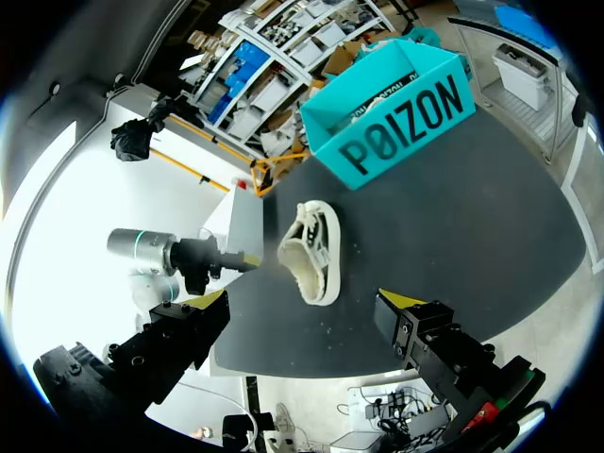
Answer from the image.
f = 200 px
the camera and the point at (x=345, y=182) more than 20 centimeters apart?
Yes
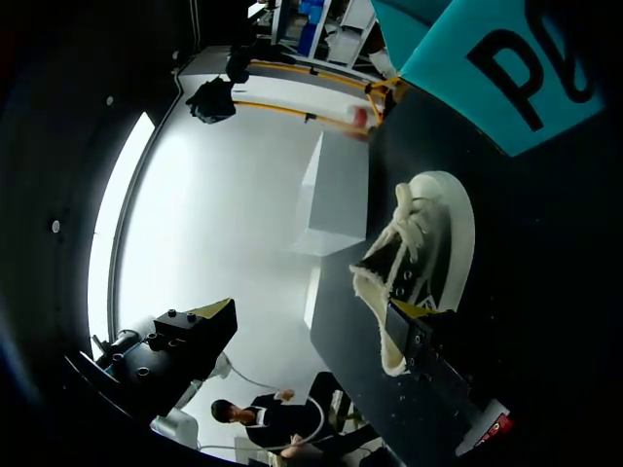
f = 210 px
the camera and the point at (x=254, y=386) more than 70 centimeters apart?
Yes
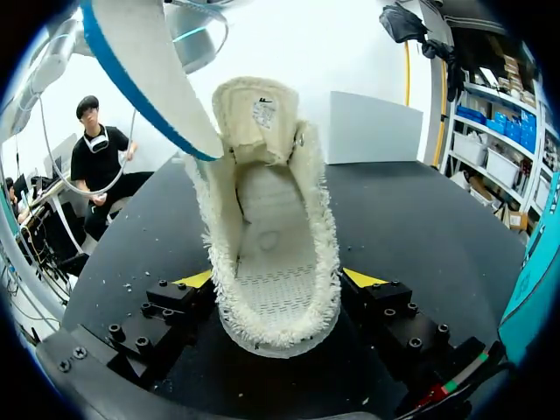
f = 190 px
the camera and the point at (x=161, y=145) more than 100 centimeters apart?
Yes
